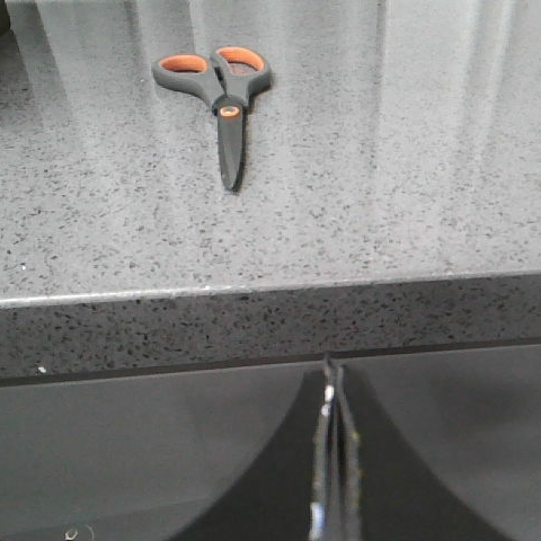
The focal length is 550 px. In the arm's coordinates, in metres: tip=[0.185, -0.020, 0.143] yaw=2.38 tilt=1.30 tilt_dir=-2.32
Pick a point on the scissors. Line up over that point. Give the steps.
Scissors: at (221, 95)
Spot straight below the gripper: (344, 516)
Error right in the image ≈ -0.069 m
Error up in the image ≈ 0.266 m
Image right, in the arm's axes = (cos(yaw), sin(yaw)) = (cos(2.38), sin(2.38)) = (-0.724, 0.690)
Image up, in the arm's axes = (-sin(yaw), cos(yaw)) = (-0.690, -0.724)
Move = error right × image right + error up × image up = -0.069 × (-0.724, 0.690) + 0.266 × (-0.690, -0.724) = (-0.134, -0.240) m
Goal = tip + move = (0.185, -0.020) + (-0.134, -0.240) = (0.051, -0.260) m
Length of the move = √((-0.134)² + (-0.240)²) = 0.275 m
Lined up before the move (within 0.02 m)? 0.275 ≥ 0.02, so no
